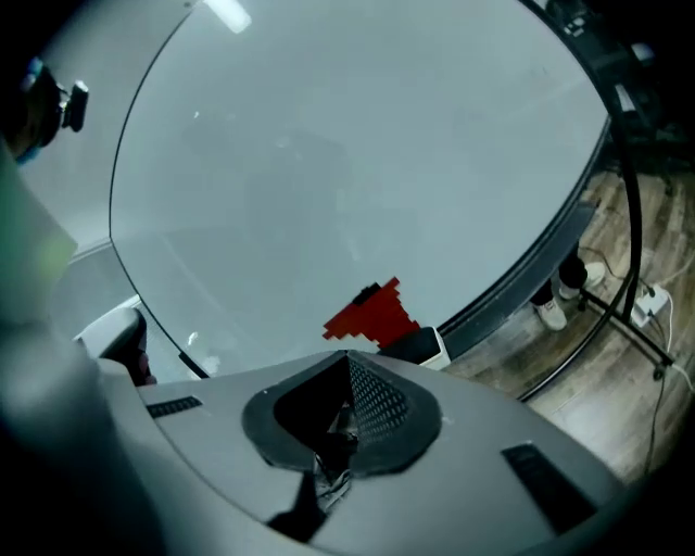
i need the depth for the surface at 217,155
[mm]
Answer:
around 138 millimeters
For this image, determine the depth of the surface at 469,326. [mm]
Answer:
around 154 millimeters
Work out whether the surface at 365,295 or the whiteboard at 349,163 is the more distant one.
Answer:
the surface at 365,295
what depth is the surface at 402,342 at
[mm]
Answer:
around 185 millimeters
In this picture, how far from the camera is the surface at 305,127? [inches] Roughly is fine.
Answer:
around 5 inches
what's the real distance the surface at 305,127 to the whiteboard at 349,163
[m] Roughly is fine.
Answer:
around 0.06 meters
